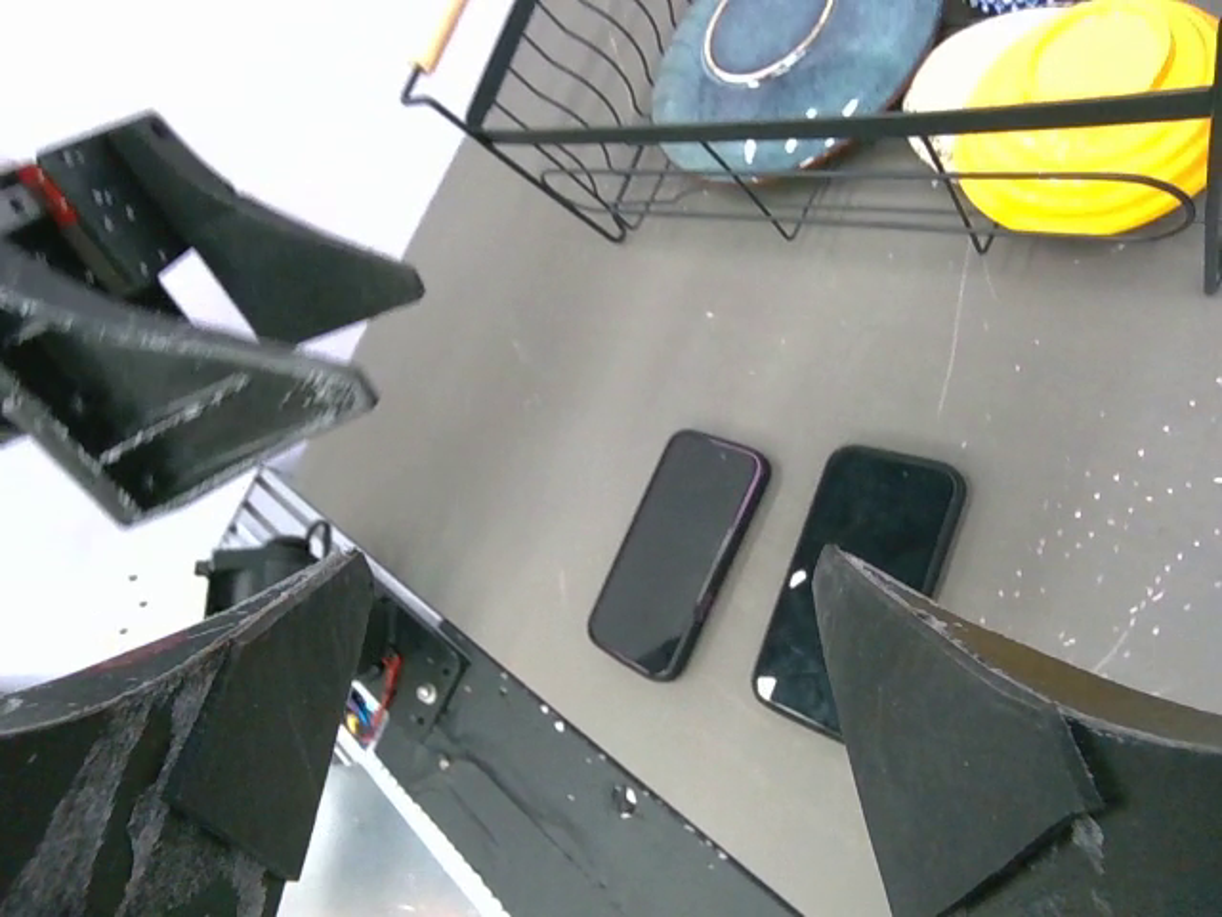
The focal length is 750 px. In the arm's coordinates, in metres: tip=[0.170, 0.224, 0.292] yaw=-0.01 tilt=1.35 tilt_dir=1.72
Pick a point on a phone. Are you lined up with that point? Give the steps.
Phone: at (707, 486)
Going straight down, the gripper lands at: (930, 708)
Offset right in the image ~ -0.106 m
Offset up in the image ~ 0.138 m
Image right, in the arm's axes = (cos(yaw), sin(yaw)) = (cos(-0.01), sin(-0.01)) = (1.000, -0.010)
Image up, in the arm's axes = (-sin(yaw), cos(yaw)) = (0.010, 1.000)
Move = offset right * image right + offset up * image up = -0.106 * (1.000, -0.010) + 0.138 * (0.010, 1.000) = (-0.105, 0.139) m
New position = tip + move = (0.170, 0.224) + (-0.105, 0.139) = (0.065, 0.363) m
Distance to move = sqrt((-0.105)**2 + 0.139**2) = 0.174 m
Lined up (within 0.02 m)? 0.174 >= 0.02, so no
